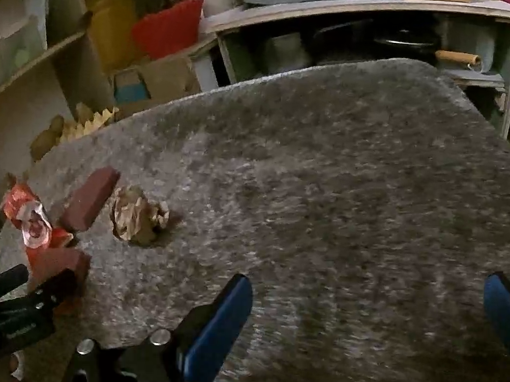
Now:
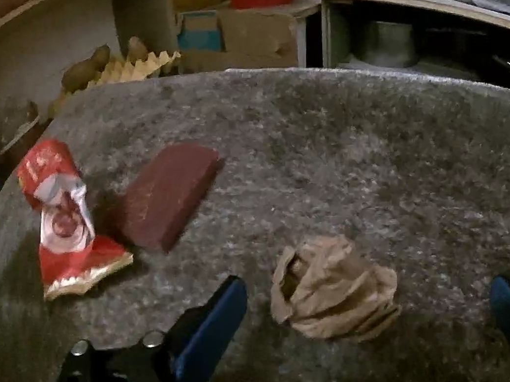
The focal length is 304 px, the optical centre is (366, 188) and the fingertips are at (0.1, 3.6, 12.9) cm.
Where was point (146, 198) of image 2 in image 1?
[77, 204]
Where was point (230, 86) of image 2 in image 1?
[130, 126]
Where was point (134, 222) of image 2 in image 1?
[72, 217]
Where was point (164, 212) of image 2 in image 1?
[85, 208]
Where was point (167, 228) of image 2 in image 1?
[85, 215]
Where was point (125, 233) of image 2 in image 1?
[70, 225]
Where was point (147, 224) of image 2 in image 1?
[77, 216]
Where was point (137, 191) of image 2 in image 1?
[73, 202]
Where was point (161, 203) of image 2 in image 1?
[84, 204]
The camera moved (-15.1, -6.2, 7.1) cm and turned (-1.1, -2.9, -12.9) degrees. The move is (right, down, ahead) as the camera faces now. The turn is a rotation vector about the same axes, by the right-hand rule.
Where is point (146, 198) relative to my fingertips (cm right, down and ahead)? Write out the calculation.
In image 1: (77, 204)
Lens distortion: too large to triangulate
Depth ≈ 15.5 cm
Right of the camera ≈ -13.9 cm
Down from the camera ≈ 0.6 cm
Offset = (right, down, depth) - fingertips = (-13.9, 0.6, 15.5) - (0.1, 3.6, 12.9) = (-14.0, -3.0, 2.6) cm
Between the fingers? no
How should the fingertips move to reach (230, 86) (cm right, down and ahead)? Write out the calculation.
In image 1: (130, 126)
Lens distortion: too large to triangulate
Depth ≈ 26.2 cm
Right of the camera ≈ -13.2 cm
Down from the camera ≈ -10.0 cm
Offset = (right, down, depth) - fingertips = (-13.2, -10.0, 26.2) - (0.1, 3.6, 12.9) = (-13.3, -13.6, 13.3) cm
Between the fingers? no
